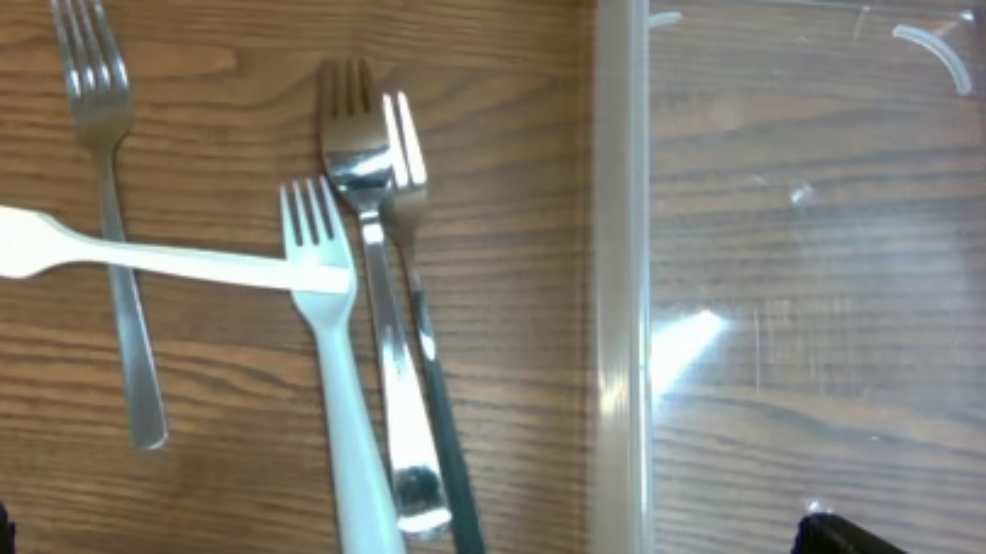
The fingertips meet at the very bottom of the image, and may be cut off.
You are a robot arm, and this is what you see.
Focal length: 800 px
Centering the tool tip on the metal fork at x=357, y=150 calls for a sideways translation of 0.7 inches left.
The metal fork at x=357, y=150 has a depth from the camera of 12.1 inches.
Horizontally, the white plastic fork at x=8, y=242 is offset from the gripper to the left.
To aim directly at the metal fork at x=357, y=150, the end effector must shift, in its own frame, down.
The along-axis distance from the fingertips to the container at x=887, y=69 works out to 10.2 inches.
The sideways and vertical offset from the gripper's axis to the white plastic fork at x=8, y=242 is 6.0 inches left and 2.2 inches down.
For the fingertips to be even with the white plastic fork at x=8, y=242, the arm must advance 8.1 inches.
